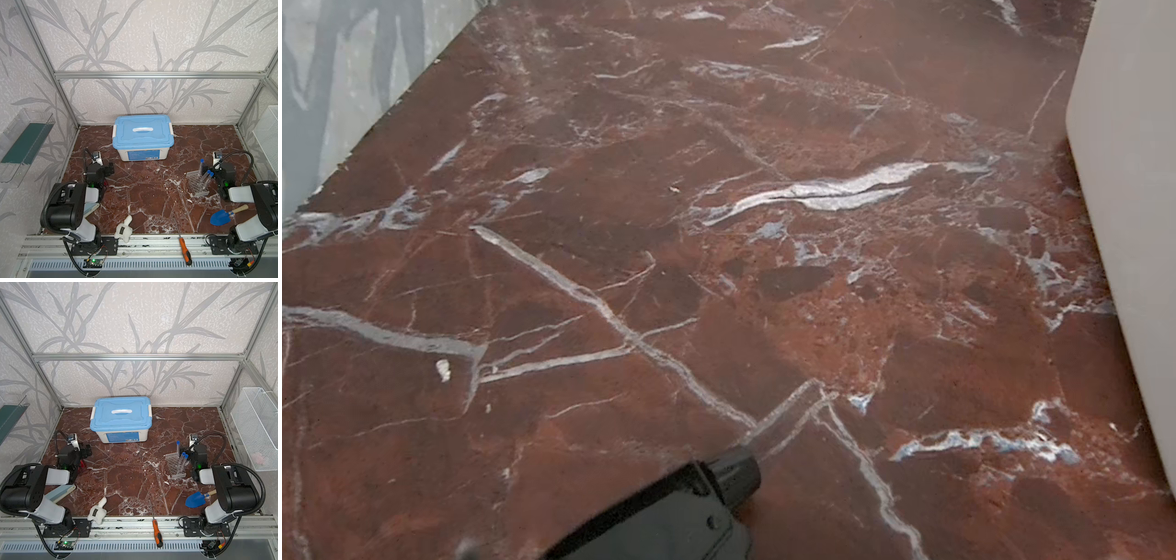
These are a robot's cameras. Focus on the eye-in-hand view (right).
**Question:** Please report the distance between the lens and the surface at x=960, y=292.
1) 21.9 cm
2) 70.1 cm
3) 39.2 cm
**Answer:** 1)

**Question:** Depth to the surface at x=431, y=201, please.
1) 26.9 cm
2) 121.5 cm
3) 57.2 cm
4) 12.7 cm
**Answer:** 1)

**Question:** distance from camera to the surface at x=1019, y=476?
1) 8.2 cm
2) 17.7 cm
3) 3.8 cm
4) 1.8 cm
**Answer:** 2)

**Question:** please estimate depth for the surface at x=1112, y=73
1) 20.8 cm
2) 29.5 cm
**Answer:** 1)

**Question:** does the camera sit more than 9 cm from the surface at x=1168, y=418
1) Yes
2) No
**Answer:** 1)

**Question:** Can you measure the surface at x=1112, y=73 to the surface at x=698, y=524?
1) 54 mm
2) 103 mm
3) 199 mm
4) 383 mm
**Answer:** 3)

